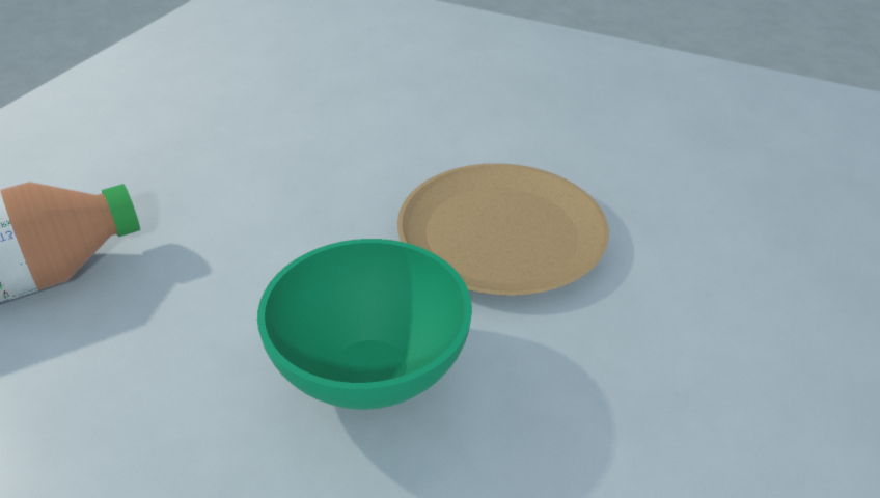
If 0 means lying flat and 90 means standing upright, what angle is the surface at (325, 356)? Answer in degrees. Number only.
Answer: 38
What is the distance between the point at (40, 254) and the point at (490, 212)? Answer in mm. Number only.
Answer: 270
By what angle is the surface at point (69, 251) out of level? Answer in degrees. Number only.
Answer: 87
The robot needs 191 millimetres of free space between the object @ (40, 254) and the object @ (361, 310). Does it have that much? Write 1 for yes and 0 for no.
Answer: 0
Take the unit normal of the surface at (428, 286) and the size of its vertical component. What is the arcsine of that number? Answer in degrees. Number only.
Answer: 25
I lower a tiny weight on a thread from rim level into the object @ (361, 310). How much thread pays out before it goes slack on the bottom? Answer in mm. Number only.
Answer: 45
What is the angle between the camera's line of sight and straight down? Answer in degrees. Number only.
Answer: 50
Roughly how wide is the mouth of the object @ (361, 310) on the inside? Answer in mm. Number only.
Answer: 99
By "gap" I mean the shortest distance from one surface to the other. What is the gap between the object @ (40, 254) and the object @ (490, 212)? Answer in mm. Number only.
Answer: 155
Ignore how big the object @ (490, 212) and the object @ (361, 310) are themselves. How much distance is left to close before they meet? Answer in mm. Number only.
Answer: 30
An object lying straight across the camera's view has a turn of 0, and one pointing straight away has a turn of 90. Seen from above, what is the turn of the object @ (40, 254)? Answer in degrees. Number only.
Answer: 31
